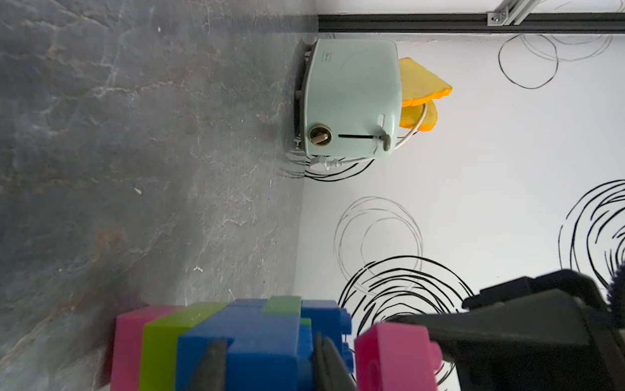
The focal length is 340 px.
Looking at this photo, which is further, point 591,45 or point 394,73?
point 591,45

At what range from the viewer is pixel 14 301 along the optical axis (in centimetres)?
9.0

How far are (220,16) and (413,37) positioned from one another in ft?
2.305

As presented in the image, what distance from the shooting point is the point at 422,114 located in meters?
0.608

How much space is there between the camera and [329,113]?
0.525 meters

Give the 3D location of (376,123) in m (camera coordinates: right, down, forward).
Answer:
(0.094, -0.105, 0.525)

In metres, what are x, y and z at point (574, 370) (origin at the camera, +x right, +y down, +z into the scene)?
(0.106, 0.066, 0.161)

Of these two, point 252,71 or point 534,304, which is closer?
point 534,304

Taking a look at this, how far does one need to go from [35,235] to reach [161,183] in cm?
7.2

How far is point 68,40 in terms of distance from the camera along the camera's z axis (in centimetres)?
9.5

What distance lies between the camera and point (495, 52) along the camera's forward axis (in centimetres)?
78.7

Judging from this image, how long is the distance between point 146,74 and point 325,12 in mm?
736

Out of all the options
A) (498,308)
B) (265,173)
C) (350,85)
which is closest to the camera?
(498,308)

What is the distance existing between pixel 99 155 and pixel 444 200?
75.8 cm

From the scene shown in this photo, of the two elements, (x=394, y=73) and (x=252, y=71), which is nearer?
(x=252, y=71)

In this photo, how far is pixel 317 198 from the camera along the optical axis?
0.805m

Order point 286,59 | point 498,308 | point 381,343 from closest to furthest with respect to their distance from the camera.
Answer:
1. point 381,343
2. point 498,308
3. point 286,59

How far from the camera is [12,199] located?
0.278 feet

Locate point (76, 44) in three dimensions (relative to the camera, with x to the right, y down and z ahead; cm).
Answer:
(-7.9, -4.7, 9.9)

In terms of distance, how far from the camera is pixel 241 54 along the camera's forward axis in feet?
0.859

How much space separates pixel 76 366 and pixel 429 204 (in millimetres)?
749

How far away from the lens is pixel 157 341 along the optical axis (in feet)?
0.399

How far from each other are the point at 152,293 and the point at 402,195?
686mm
